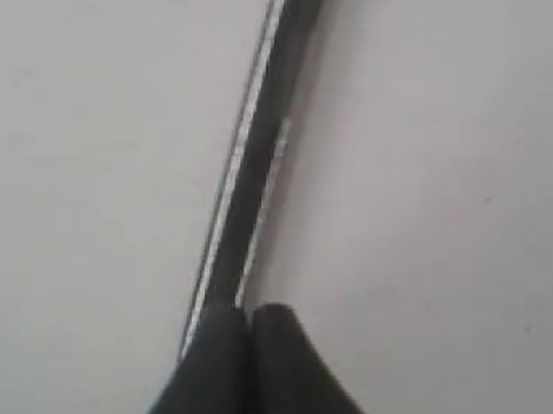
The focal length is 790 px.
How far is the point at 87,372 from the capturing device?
0.174 metres

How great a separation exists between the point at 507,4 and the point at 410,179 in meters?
0.040

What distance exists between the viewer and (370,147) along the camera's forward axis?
0.167 m

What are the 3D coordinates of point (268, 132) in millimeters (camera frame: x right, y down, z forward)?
(-2, -16, 166)

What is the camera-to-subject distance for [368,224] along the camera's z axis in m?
0.170

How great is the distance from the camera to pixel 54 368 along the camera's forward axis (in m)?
0.174

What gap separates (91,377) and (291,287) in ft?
0.159

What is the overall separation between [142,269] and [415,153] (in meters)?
0.063

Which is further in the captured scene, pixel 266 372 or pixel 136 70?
pixel 136 70

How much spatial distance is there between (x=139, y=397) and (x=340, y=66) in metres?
0.084

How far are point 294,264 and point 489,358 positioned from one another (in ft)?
0.154

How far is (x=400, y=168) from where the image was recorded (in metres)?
0.168

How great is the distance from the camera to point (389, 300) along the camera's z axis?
0.173 metres

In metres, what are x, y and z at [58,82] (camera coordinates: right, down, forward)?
(-0.046, -0.026, 0.164)

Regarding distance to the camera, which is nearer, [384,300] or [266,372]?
[266,372]

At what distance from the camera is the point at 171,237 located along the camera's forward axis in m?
0.169

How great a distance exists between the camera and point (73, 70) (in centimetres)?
16.4

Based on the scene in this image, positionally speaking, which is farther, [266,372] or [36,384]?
[36,384]

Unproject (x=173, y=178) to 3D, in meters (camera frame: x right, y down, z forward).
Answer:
(-0.022, -0.006, 0.167)

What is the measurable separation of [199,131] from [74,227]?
0.112ft

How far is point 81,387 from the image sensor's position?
0.174 m
